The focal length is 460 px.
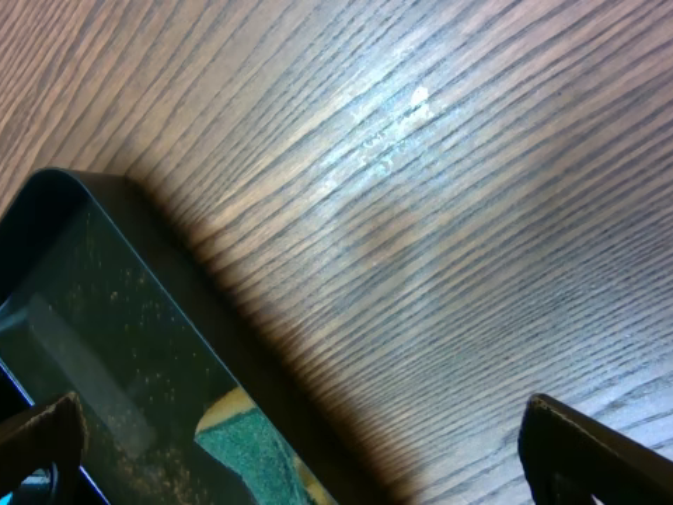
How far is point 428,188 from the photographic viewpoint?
0.643 feet

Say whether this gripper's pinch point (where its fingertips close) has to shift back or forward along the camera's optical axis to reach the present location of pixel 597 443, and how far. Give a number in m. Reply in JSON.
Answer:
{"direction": "back", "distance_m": 0.020}

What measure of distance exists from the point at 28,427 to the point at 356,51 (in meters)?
0.175

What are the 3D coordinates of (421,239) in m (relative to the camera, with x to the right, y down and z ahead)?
(0.036, -0.006, 0.202)

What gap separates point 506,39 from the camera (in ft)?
0.580

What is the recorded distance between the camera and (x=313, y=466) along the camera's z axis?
7.78 inches

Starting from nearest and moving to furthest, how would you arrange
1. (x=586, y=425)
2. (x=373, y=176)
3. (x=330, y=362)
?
(x=586, y=425), (x=373, y=176), (x=330, y=362)

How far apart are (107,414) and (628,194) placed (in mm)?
297

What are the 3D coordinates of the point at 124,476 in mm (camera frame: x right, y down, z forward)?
(-137, 144, 281)

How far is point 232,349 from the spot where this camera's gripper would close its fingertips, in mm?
121

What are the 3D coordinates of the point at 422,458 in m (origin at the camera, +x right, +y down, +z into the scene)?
(0.042, 0.100, 0.226)

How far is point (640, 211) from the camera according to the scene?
179 millimetres

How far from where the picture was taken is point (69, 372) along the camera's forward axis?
0.273 meters

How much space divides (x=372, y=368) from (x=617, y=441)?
0.152 metres

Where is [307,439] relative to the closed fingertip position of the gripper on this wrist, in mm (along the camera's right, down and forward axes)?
(-6, 51, 114)

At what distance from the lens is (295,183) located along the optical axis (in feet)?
0.692

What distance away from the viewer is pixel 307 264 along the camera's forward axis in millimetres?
218

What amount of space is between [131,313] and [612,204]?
23.8cm

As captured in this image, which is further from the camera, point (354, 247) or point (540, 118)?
point (354, 247)

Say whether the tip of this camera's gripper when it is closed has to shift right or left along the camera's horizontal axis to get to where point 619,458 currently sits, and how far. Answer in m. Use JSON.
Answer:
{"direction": "right", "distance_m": 0.049}

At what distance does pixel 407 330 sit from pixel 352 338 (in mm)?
27

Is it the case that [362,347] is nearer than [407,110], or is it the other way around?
[407,110]

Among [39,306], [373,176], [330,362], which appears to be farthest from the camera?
[39,306]

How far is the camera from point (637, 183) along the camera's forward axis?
0.579 ft

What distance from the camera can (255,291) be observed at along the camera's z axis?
0.229 meters

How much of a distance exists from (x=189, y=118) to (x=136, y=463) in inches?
8.42
